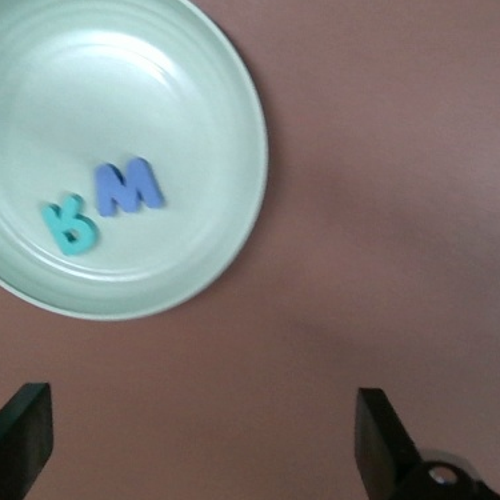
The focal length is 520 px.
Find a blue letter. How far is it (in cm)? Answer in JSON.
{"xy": [134, 188], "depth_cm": 30.6}
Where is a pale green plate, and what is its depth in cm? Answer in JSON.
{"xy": [78, 66], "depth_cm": 29.6}
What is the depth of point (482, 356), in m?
0.331
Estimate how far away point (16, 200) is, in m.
0.319
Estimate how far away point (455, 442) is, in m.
0.348
